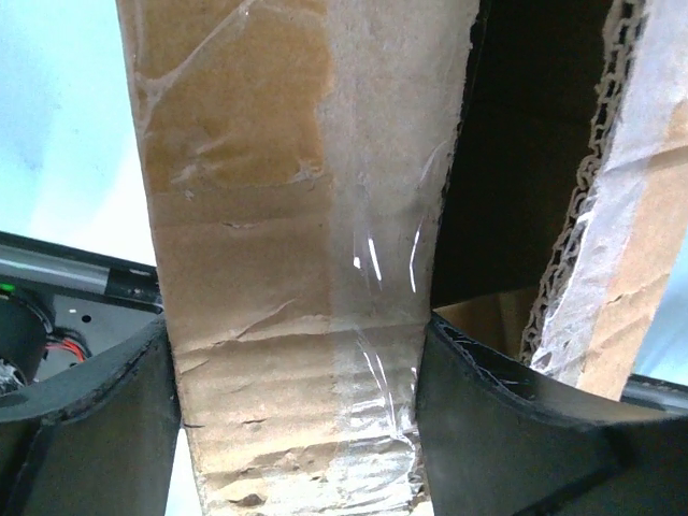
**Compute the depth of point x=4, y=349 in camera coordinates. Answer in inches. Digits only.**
9.3

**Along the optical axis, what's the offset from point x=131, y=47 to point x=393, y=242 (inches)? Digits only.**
1.1

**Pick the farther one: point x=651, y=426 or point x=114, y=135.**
point x=114, y=135

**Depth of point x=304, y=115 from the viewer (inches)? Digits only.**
3.4

